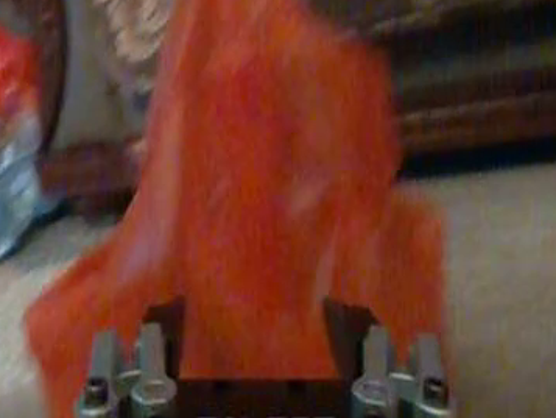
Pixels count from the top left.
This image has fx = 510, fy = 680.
Input: distance camera the spot at pixel (x=435, y=142)
Give it in inches.
Output: 36 inches.
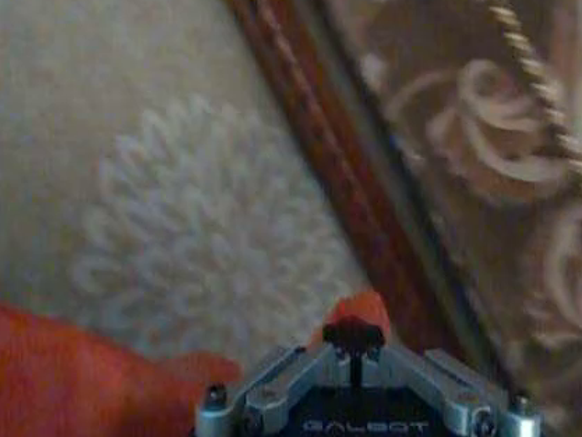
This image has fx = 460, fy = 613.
Input: distance camera the spot at pixel (x=292, y=94)
Give it in inches.
Output: 27 inches.
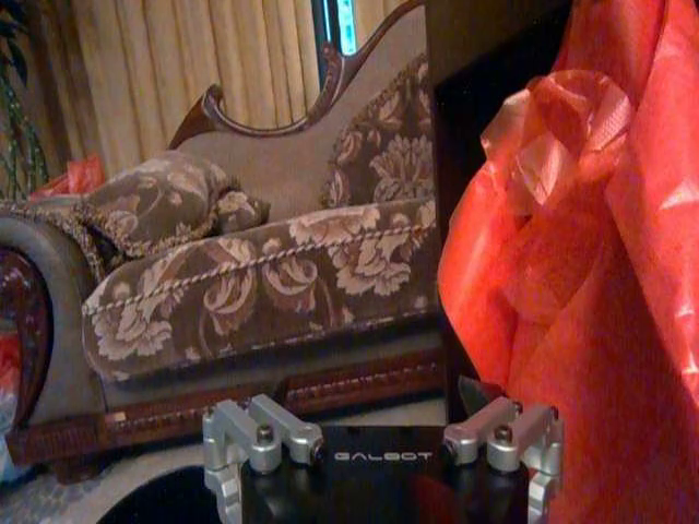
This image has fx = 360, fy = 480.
Input: distance camera the spot at pixel (x=27, y=59)
Give it in inches.
Output: 83 inches.
